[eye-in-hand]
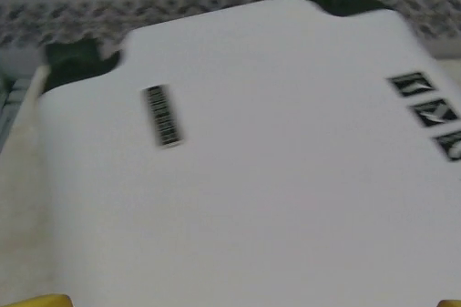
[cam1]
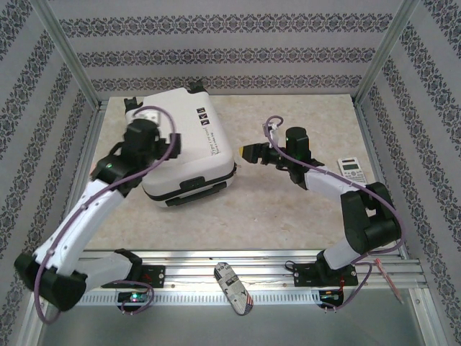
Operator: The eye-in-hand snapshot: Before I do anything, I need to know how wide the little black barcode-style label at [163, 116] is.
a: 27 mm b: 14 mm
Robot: b: 14 mm
